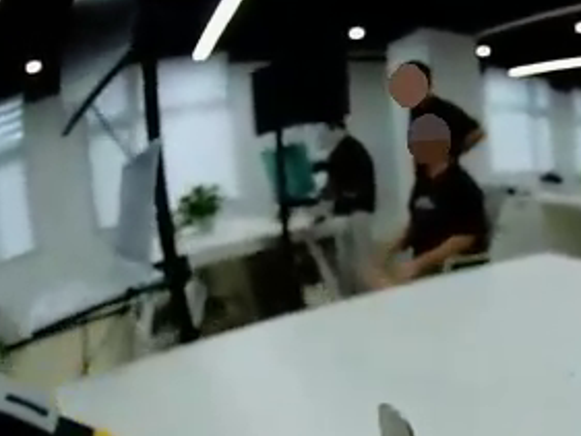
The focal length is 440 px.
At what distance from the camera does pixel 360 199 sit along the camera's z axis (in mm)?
2495

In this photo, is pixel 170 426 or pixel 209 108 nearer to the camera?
pixel 170 426

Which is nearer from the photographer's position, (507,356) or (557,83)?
(507,356)

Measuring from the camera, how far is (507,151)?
14.674 ft

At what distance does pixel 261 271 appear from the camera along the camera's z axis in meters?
2.951

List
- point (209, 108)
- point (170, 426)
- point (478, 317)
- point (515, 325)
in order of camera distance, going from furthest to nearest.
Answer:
point (209, 108)
point (478, 317)
point (515, 325)
point (170, 426)

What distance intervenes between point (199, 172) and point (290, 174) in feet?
8.100

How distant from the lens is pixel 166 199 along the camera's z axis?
3.206 feet

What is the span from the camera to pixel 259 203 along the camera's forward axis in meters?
4.337

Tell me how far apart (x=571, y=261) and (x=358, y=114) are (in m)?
3.809

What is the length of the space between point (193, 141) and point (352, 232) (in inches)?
95.30

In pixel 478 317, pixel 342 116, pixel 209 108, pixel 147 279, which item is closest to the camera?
pixel 478 317

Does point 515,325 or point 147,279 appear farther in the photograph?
point 147,279

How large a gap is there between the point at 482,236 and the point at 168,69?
11.766 feet

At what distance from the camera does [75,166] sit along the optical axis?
13.268ft

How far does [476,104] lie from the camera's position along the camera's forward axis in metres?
3.764

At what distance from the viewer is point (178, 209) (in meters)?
3.365

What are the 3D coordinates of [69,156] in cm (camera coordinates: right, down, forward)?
(-225.4, -74.5, 403.2)

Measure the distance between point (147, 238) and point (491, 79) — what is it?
4.628 m

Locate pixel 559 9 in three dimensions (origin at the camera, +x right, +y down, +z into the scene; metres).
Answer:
(2.024, -1.937, 2.914)

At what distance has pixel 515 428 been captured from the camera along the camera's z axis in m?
0.331

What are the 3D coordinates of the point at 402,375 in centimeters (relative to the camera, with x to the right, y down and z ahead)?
(13.1, 18.7, 48.6)

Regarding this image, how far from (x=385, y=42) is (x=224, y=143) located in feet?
6.144
